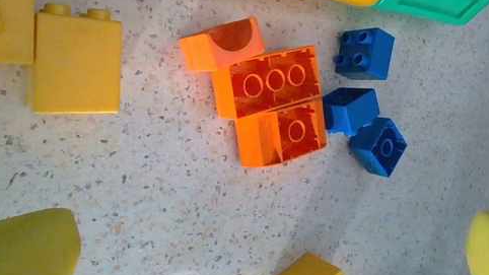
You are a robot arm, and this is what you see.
Shove the blue brick at x=377, y=146 toward the yellow cube at x=75, y=78: does it go right or left in this picture? Answer in JSON. -> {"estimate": "left"}
To place a cup beside the yellow cube at x=75, y=78 on the side away from the blue brick at x=377, y=146, should it go right or left of the yellow cube at x=75, y=78 in the image? Answer in JSON. -> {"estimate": "left"}
To focus on the blue brick at x=377, y=146 instead of the yellow cube at x=75, y=78, should a photographer set the lens nearer or farther? Answer in JSON. -> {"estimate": "farther"}
Towing the yellow cube at x=75, y=78 and the blue brick at x=377, y=146 away from the lens together, is the blue brick at x=377, y=146 the trailing one? Answer in JSON. -> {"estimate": "no"}
If you crop this photo a little at a time from the top edge, which of the blue brick at x=377, y=146 or the yellow cube at x=75, y=78 gets cut off first? Answer in JSON. -> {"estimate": "the yellow cube"}
